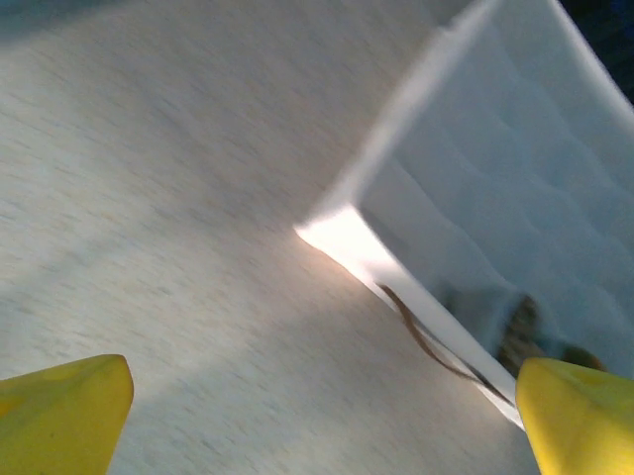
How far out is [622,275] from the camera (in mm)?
387

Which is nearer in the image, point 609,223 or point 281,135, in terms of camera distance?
point 281,135

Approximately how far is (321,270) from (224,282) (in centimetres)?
8.7

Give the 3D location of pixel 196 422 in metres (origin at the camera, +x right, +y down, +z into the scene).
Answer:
(-0.091, 0.140, 0.289)

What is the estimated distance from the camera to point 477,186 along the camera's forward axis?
332 millimetres

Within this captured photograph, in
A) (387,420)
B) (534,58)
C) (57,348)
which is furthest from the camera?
(534,58)

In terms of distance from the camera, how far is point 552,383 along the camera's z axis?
3.12 inches

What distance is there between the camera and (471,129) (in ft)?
1.094

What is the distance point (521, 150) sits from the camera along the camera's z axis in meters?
0.358

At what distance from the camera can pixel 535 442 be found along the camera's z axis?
86mm

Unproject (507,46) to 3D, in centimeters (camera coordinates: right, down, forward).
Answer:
(18.2, -18.2, 36.4)

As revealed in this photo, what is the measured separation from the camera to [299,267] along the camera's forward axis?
1.113 ft

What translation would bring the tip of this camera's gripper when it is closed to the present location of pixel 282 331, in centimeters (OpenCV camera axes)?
(-3.0, 4.5, 23.3)

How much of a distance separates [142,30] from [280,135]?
139 mm

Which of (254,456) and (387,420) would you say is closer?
(254,456)

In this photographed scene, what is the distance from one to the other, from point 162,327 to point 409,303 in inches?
7.54

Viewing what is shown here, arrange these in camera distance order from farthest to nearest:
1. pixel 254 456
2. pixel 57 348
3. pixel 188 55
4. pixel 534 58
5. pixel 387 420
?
pixel 534 58 → pixel 387 420 → pixel 188 55 → pixel 254 456 → pixel 57 348

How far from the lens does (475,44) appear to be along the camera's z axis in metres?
0.341

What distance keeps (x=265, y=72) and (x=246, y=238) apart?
0.154 m

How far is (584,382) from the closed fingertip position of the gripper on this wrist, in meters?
0.055

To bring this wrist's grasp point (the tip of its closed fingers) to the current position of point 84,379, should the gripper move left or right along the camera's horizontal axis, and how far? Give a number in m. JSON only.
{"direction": "left", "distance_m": 0.048}

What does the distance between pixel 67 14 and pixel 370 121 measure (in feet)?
0.882

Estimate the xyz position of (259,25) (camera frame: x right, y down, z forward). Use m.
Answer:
(-0.053, -0.195, 0.353)

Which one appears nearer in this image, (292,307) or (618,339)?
(292,307)

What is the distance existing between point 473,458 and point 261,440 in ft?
0.752

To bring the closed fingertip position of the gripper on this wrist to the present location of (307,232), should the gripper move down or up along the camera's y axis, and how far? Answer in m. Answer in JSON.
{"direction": "up", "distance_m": 0.038}

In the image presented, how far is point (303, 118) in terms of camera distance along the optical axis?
0.360 metres
